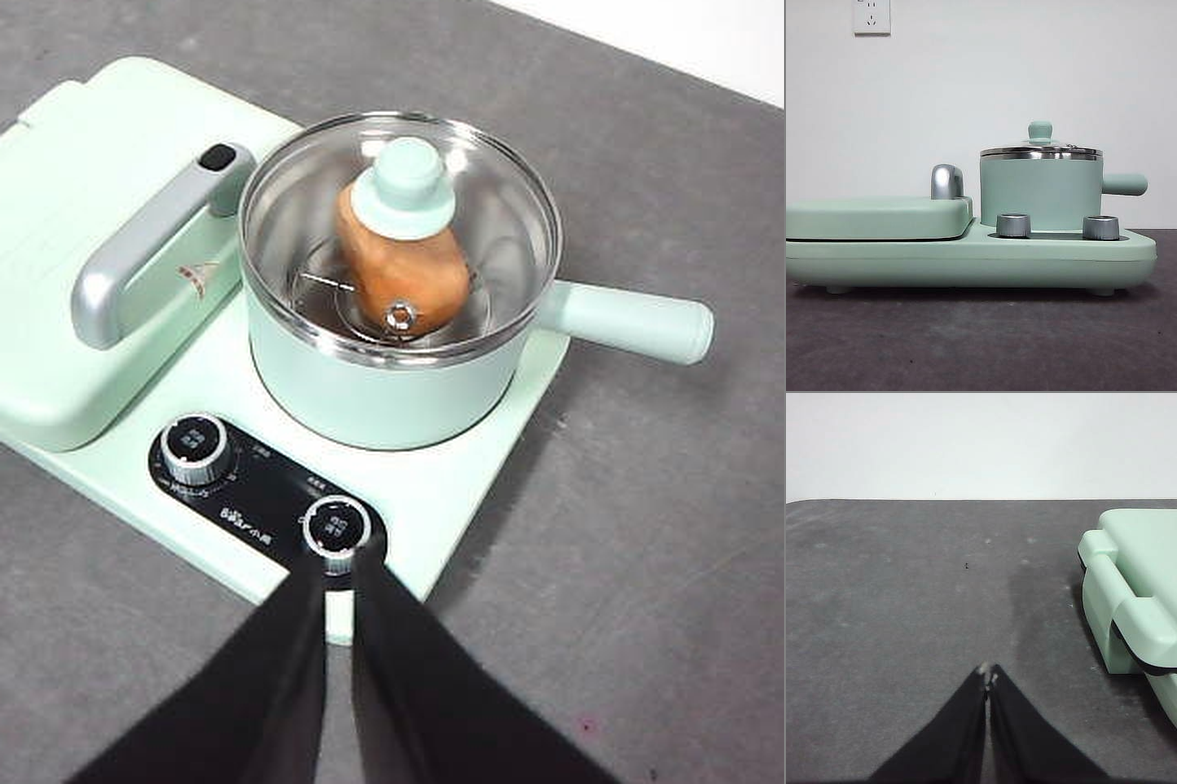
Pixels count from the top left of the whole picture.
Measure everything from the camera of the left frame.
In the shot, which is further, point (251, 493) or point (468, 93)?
point (468, 93)

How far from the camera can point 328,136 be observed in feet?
1.405

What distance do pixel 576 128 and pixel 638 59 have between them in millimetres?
111

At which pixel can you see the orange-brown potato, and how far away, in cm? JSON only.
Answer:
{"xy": [408, 275], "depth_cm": 39.8}

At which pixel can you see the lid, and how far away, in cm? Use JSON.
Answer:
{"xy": [408, 186], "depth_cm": 36.4}

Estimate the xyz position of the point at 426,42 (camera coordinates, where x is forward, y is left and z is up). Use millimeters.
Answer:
(706, -29, 299)

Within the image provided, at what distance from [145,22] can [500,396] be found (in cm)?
48.2

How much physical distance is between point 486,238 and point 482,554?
0.175 metres

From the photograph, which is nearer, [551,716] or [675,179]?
[551,716]

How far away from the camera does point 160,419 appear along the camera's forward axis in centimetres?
43.0

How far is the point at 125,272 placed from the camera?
0.394 meters

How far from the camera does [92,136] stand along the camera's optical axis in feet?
1.611

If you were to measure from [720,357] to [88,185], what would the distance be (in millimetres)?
411

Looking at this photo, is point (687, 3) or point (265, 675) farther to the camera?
point (687, 3)

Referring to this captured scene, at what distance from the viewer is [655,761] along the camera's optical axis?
41.8cm

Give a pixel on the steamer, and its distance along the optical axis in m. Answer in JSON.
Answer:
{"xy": [376, 393], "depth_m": 0.386}

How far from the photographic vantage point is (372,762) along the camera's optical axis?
10.7 centimetres

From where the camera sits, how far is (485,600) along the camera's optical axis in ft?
1.487

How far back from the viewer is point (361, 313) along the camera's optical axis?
0.441 meters

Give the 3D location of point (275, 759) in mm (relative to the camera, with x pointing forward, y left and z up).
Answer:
(78, 11, -35)
